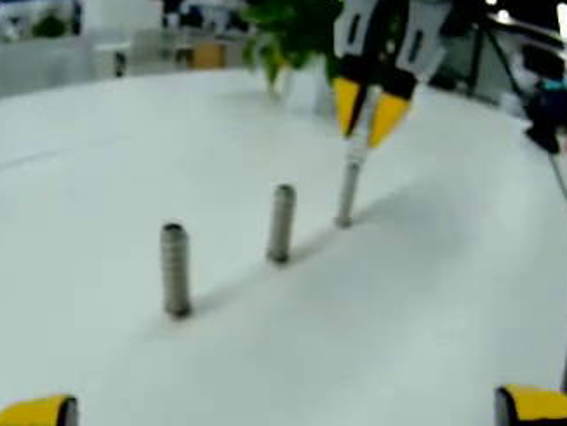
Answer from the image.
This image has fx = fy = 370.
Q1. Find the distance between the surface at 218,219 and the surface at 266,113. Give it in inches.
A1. 16.6 inches

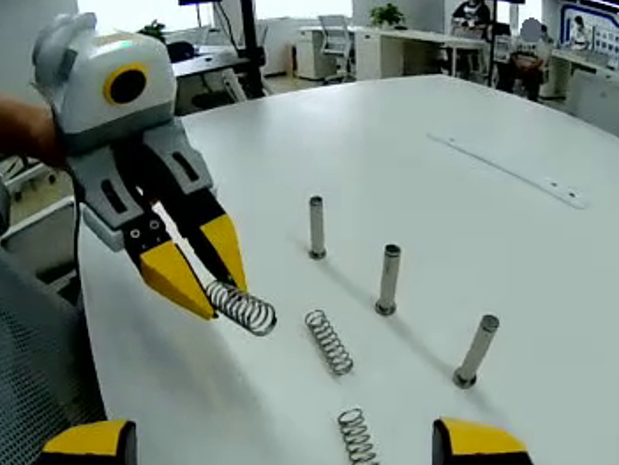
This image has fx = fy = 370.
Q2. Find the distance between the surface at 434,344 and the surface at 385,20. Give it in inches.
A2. 171.0 inches

